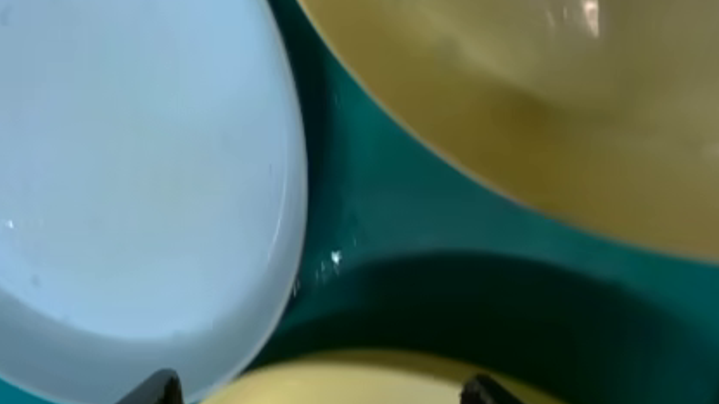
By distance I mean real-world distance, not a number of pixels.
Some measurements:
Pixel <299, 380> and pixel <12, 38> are 0.135 m apart.
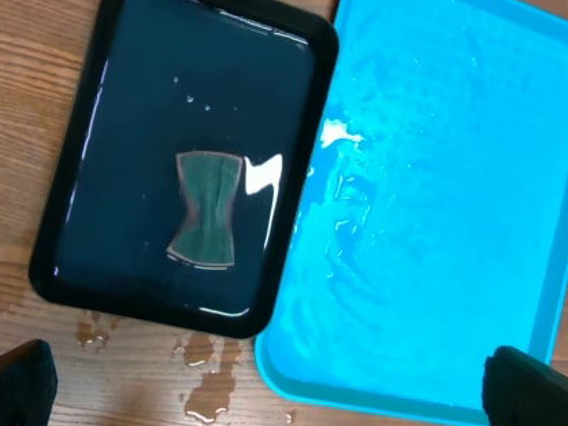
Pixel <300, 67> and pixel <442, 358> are 0.308 m apart.
